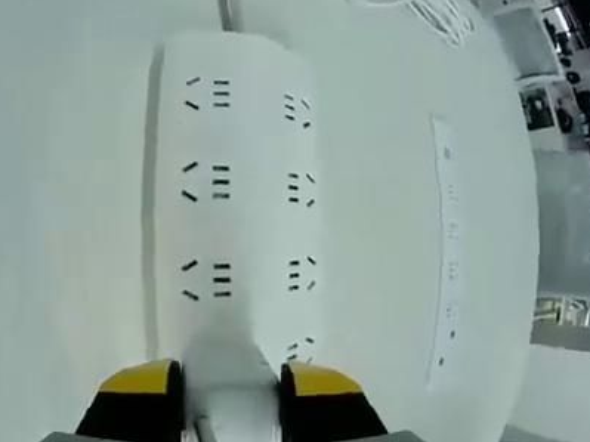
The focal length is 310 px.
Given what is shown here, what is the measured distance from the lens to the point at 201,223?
0.144m

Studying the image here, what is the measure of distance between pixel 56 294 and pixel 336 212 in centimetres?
18.4

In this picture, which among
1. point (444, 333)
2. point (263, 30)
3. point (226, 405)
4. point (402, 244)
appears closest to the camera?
point (226, 405)

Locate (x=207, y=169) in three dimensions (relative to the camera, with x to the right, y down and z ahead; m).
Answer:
(-0.042, -0.025, 0.146)

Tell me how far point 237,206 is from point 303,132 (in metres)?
0.061

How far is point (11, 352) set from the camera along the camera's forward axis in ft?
0.328

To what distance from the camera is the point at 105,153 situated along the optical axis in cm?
13.8

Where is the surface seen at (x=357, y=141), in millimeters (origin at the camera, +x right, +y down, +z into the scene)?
(51, -63, 239)

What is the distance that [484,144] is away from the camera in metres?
0.411

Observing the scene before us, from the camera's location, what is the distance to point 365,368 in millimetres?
240

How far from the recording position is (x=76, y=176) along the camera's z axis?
0.128 m

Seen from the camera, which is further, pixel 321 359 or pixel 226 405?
pixel 321 359

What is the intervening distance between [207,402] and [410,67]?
356mm

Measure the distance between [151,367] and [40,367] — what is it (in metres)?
0.089

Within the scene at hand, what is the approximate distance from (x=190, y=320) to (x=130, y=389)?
0.064 metres

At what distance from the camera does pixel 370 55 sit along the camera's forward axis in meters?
0.264

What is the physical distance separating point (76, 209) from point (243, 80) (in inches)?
4.41

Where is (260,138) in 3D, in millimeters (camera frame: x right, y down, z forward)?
(-17, -43, 157)

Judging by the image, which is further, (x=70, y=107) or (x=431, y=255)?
(x=431, y=255)

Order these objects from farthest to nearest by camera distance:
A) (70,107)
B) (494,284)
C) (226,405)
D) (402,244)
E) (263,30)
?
(494,284), (402,244), (263,30), (70,107), (226,405)

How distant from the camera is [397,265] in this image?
0.263 meters

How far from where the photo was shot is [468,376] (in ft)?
1.233

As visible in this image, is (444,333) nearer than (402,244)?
No
